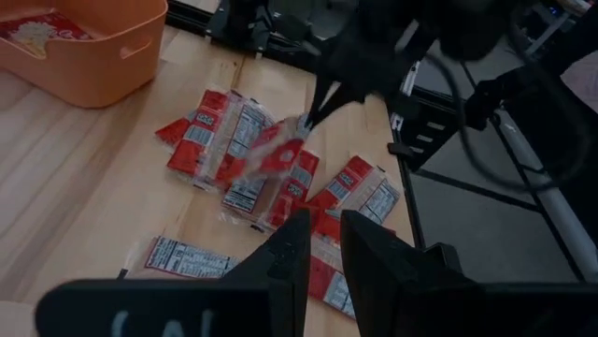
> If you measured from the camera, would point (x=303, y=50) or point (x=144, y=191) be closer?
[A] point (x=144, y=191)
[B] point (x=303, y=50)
[A]
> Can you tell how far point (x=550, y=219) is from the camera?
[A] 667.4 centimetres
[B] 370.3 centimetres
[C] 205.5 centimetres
[C]
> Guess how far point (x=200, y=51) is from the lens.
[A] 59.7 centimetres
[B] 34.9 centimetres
[A]
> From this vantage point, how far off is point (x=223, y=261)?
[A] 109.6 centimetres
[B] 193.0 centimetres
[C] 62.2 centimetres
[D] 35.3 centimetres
[D]
